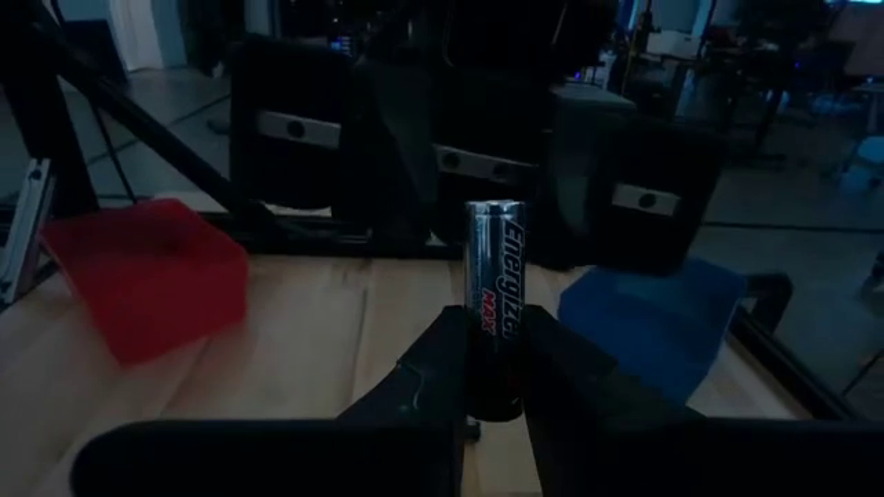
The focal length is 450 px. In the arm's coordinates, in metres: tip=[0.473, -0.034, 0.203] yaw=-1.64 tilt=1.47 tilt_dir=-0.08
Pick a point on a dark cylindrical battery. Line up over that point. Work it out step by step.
Dark cylindrical battery: at (493, 262)
Where the gripper would land: (489, 326)
Offset right in the image ~ -0.003 m
Offset up in the image ~ -0.007 m, ignoring height (the point only appears above the landing spot because of the viewpoint)
Image right, in the arm's axes = (cos(yaw), sin(yaw)) = (cos(-1.64), sin(-1.64)) = (-0.069, -0.998)
Image up, in the arm's axes = (-sin(yaw), cos(yaw)) = (0.998, -0.069)
Move = offset right * image right + offset up * image up = -0.003 * (-0.069, -0.998) + (-0.007) * (0.998, -0.069) = (-0.007, 0.003) m
New position = tip + move = (0.473, -0.034) + (-0.007, 0.003) = (0.466, -0.031) m
Length of the move = sqrt((-0.007)**2 + 0.003**2) = 0.008 m
Lined up already (within 0.02 m)? 0.008 < 0.02, so yes
